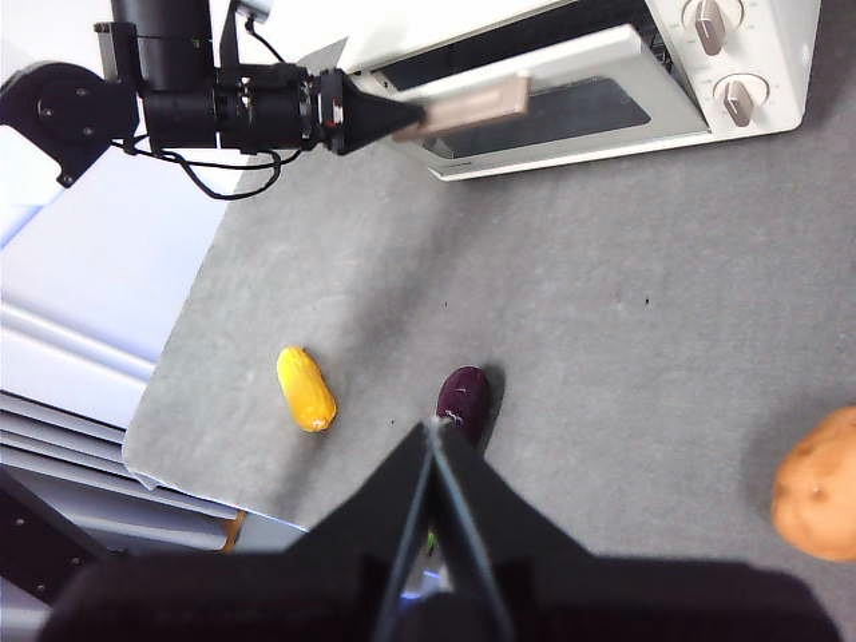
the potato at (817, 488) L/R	Right.
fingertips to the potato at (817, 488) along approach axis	0.161 m.
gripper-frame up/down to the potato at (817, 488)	Down by 0.136 m.
